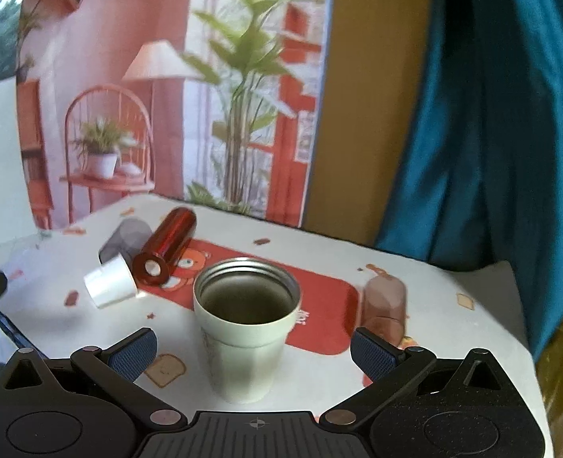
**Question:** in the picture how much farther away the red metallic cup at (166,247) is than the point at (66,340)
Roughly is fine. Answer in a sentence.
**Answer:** Along the optical axis, the red metallic cup at (166,247) lies beyond the point at (66,340) by 6in.

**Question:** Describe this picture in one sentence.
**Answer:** A black gripper reaches over a white table with several cups on it, in front of a colourful backdrop and a blue curtain.

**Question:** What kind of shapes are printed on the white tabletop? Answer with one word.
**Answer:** Leaves

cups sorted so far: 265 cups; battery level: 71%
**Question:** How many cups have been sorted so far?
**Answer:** So far, 265 cups have been sorted.

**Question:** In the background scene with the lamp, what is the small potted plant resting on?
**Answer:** A chair

